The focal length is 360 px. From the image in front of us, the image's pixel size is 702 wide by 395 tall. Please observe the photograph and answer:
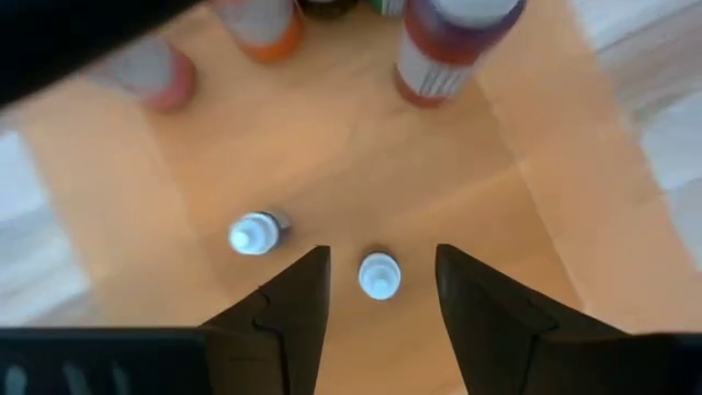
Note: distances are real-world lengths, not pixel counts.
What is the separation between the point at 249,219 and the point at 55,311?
0.140 meters

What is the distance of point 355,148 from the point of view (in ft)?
0.592

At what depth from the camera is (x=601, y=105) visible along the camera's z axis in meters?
0.175

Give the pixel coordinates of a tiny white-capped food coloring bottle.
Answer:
[377, 275]

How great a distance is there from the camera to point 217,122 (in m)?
0.184

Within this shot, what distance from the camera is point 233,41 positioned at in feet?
0.600

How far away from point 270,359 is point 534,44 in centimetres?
18.9

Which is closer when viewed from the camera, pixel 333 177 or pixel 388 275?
pixel 388 275

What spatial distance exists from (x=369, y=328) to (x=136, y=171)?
147 mm

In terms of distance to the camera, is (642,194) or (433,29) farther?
(642,194)

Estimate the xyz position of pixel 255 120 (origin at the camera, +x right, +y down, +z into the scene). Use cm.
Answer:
(-5.1, -4.2, 18.3)

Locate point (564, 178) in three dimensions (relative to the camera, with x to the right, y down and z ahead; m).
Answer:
(0.105, -0.011, 0.176)

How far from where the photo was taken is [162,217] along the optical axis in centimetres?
18.7

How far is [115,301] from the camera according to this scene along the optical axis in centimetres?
18.9

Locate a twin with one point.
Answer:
(256, 233)

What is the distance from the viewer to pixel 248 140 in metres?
0.183

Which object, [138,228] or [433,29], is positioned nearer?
[433,29]

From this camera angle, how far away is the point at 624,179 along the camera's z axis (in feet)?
0.573
